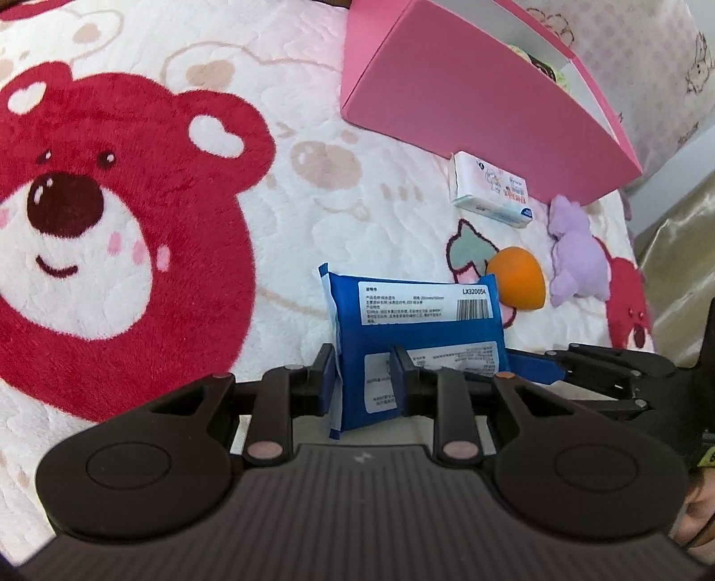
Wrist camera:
Weighing the blue wipes pack located at (416,322) against point (384,258) for camera distance, the nearer is the blue wipes pack located at (416,322).
The depth at point (332,341) is 165 millimeters.
From the look of it, the open pink box located at (447,90) is 185 millimeters from the camera.
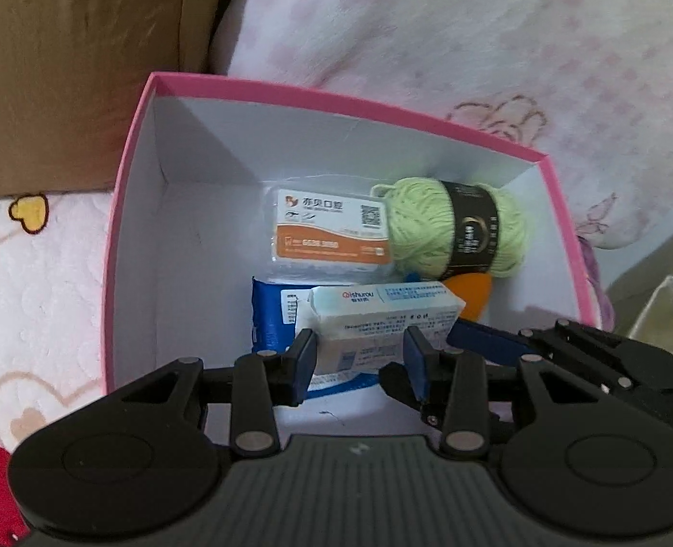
Weighing the blue wipes pack located at (269,322) against the pink box located at (354,101) for camera distance, the nearer is the pink box.
The depth at the pink checked pillow located at (497,28) is 154 millimeters.
From the look of it, point (476,443) is 60 millimeters from the camera.
